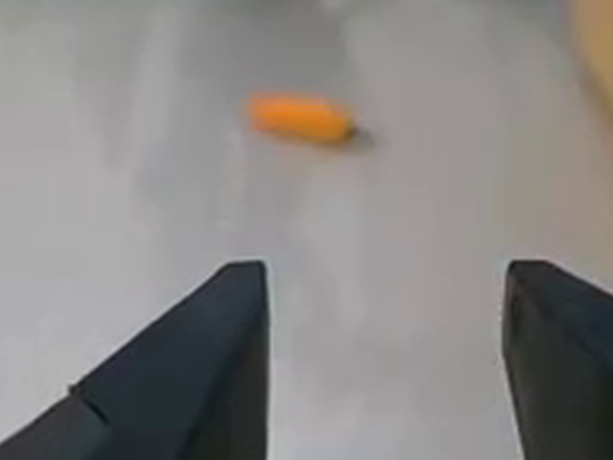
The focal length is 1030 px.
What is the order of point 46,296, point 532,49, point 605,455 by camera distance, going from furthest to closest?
point 532,49 → point 46,296 → point 605,455

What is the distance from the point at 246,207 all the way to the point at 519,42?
0.178 meters

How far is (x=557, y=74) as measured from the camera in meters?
0.510

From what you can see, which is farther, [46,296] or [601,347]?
[46,296]

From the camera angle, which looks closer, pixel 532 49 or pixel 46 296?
pixel 46 296

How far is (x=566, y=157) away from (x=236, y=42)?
0.612ft

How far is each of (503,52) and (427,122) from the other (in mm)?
68

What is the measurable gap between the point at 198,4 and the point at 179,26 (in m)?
0.023

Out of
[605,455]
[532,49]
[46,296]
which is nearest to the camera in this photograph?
[605,455]

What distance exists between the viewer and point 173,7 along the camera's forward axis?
0.575 m

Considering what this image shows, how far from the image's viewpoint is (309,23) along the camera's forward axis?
1.824ft

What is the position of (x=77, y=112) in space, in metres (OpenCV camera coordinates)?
(-0.116, -0.060, 0.517)

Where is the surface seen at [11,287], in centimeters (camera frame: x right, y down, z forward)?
(-12.5, 2.3, 43.7)

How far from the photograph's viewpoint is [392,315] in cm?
41.4

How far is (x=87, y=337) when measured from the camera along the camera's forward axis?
1.367 ft

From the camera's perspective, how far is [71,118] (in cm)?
51.3

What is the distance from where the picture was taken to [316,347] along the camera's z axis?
0.405 metres

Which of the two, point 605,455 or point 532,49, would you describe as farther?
point 532,49

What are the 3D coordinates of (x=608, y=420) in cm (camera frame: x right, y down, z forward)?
(2.4, 1.5, 8.3)

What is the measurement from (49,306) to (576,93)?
0.875 ft

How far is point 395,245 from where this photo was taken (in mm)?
439

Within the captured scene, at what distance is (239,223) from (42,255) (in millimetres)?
87

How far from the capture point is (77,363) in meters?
0.408
